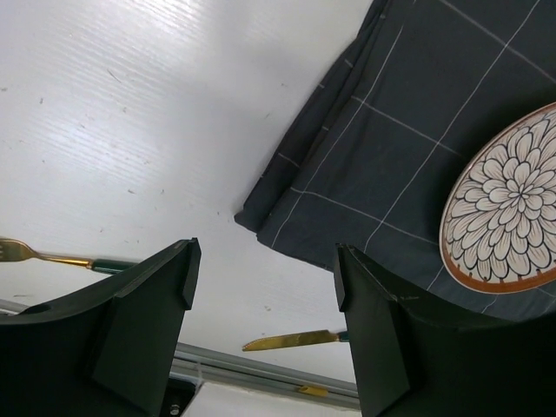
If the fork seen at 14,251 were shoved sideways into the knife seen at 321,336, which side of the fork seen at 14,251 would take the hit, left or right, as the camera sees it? right
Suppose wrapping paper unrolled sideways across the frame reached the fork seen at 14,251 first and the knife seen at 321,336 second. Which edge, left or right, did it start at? left
